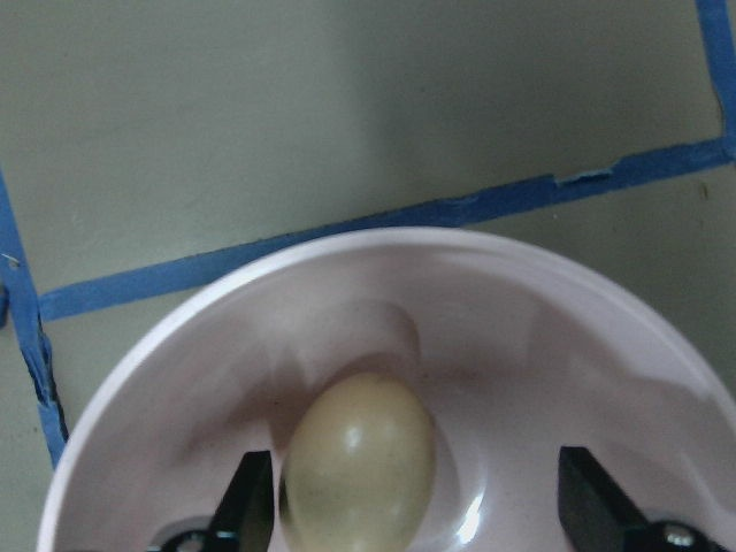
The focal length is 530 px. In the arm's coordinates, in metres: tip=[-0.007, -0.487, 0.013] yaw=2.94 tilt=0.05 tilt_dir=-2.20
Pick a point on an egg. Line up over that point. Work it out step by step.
Egg: pixel (357, 459)
Where the gripper would land: (412, 468)
Gap right in the picture ≈ -0.016 m
Gap up in the picture ≈ 0.011 m
Picture right, in the arm's axes = (cos(yaw), sin(yaw)) = (cos(2.94), sin(2.94)) = (-0.980, 0.200)
Picture up, in the arm's axes = (-sin(yaw), cos(yaw)) = (-0.200, -0.980)
Move = gap right × picture right + gap up × picture up = -0.016 × (-0.980, 0.200) + 0.011 × (-0.200, -0.980) = (0.013, -0.014) m
Goal = tip + move = (-0.007, -0.487) + (0.013, -0.014) = (0.006, -0.501) m
Length of the move = √(0.013² + (-0.014)²) = 0.019 m
Lined up to begin with (within 0.02 m)? 0.019 < 0.02, so yes
